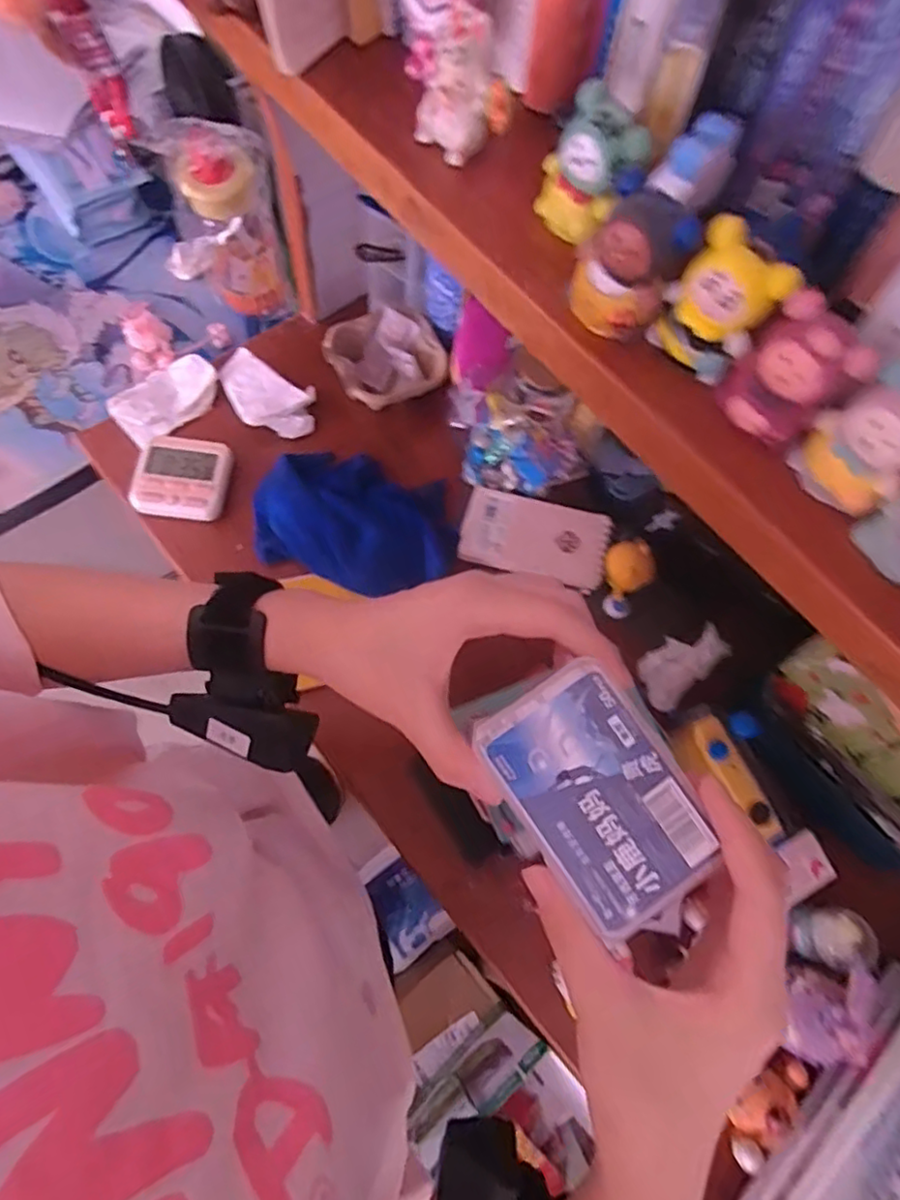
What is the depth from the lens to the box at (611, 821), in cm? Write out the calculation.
Edges: (533, 686), (677, 903)
Real size parallel to the image plane ≈ 9.6 cm
Apparent size = √((677 − 533)² + (903 − 686)²) = 260 px
Focal length ≈ 640 px
Distance from the camera = focal length × real size ÷ apparent size = 640 × 9.6 ÷ 260 = 23.6 cm
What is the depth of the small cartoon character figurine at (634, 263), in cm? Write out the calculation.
Edges: (668, 196), (589, 332)
Real size parallel to the image plane ≈ 6.2 cm
Apparent size = √((668 − 589)² + (332 − 196)²) = 157 px
Distance from the camera = focal length × real size ÷ apparent size = 640 × 6.2 ÷ 157 = 25.3 cm
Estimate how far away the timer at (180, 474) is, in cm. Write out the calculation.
Edges: (131, 479), (230, 479)
Real size parallel to the image plane ≈ 9.3 cm
Apparent size = 230 − 131 = 99 px
Distance from the camera = focal length × real size ÷ apparent size = 640 × 9.3 ÷ 99 = 60.1 cm
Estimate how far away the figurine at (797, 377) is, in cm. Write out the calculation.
Edges: (736, 428), (846, 318)
Real size parallel to the image plane ≈ 5.8 cm
Apparent size = √((846 − 736)² + (428 − 318)²) = 156 px
Distance from the camera = focal length × real size ÷ apparent size = 640 × 5.8 ÷ 156 = 23.8 cm
